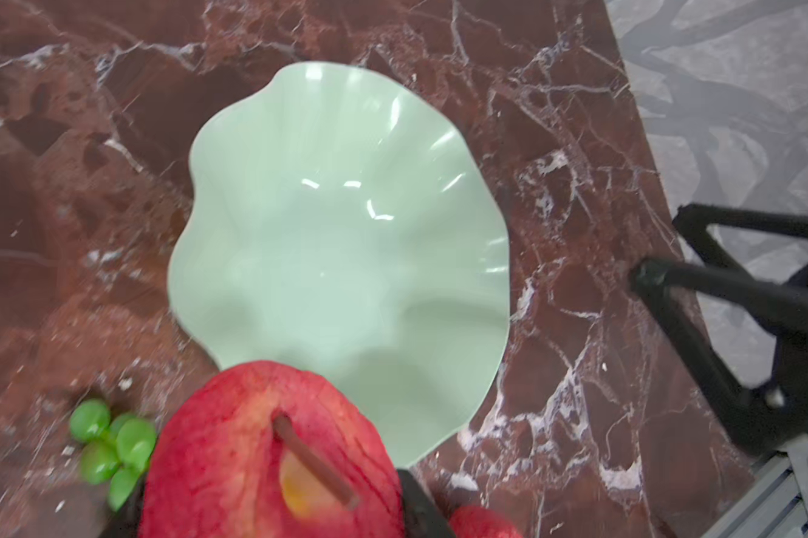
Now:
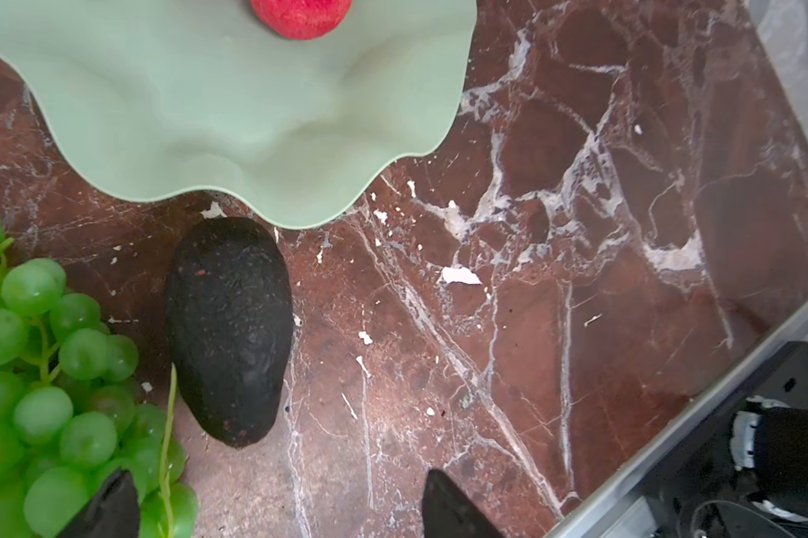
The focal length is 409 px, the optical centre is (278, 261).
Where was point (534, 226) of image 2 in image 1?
[521, 443]
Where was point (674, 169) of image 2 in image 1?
[627, 402]
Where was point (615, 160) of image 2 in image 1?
[585, 391]
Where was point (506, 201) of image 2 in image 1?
[503, 421]
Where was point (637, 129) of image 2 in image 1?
[604, 366]
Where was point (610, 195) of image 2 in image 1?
[579, 421]
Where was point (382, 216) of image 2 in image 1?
hidden
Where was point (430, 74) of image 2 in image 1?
[473, 353]
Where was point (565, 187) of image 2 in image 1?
[547, 412]
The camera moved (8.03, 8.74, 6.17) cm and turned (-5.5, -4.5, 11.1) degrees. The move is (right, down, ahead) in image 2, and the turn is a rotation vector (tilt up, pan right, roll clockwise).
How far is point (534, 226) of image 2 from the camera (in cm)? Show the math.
Match in image 1: (521, 443)
Lens distortion: small, but non-square pixels can throw off triangulation
Depth by eye ≈ 27.2 cm
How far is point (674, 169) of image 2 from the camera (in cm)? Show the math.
Match in image 1: (627, 402)
Lens distortion: small, but non-square pixels can throw off triangulation
Depth by eye ≈ 31.6 cm
